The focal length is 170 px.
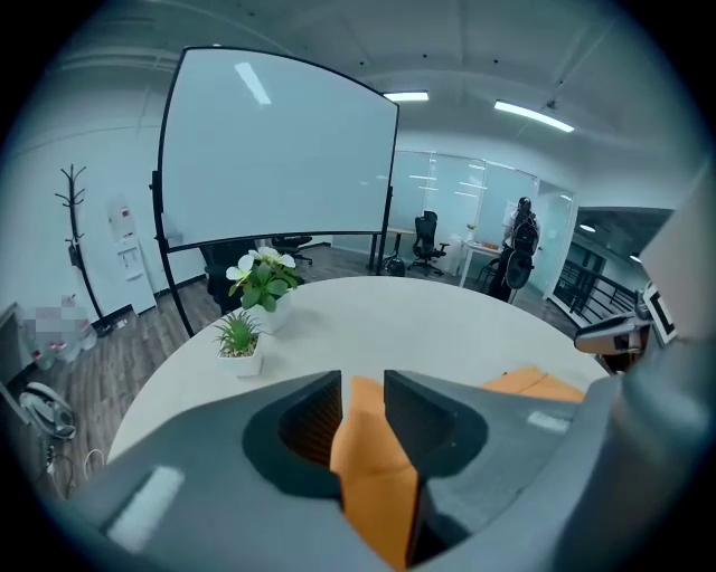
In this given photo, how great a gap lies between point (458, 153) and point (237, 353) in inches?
161.29

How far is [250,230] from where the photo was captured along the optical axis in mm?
639

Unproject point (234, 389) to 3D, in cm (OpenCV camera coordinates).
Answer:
(-16.9, 13.5, 17.7)

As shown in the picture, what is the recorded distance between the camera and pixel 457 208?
9.417ft

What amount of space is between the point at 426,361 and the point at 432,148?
398.7 cm

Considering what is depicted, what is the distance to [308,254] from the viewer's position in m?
3.513

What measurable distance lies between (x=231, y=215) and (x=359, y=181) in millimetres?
675

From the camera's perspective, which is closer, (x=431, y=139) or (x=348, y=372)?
(x=348, y=372)

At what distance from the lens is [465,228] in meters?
2.928

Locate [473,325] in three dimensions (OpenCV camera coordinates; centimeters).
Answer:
(27.9, 8.9, 36.5)

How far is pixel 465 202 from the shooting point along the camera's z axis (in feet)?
9.054

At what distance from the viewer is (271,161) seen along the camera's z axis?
561mm

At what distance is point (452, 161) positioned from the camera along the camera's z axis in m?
2.567

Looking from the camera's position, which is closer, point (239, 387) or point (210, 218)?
point (239, 387)

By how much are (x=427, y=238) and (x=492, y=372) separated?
290.5 centimetres

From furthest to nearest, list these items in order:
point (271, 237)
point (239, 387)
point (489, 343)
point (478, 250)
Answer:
point (478, 250), point (271, 237), point (489, 343), point (239, 387)

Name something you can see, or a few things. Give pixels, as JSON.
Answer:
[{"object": "orange cloth", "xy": [375, 470]}]

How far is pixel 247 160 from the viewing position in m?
0.503
